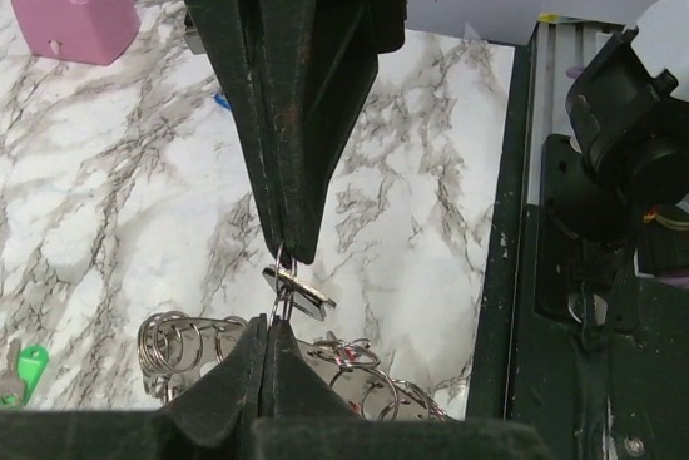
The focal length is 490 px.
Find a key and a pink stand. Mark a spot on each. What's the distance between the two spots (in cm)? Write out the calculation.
Key: pixel (8, 392), depth ≈ 33.2 cm
Pink stand: pixel (89, 29), depth ≈ 51.1 cm
Offset across the image ≈ 33.7 cm
Depth offset = 51.1 - 33.2 = 17.9 cm
Straight-line distance = √(offset across the image² + depth offset²) = √(33.7² + 17.9²) = 38.2 cm
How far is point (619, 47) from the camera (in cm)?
29.8
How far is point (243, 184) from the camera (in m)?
0.441
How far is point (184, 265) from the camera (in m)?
0.394
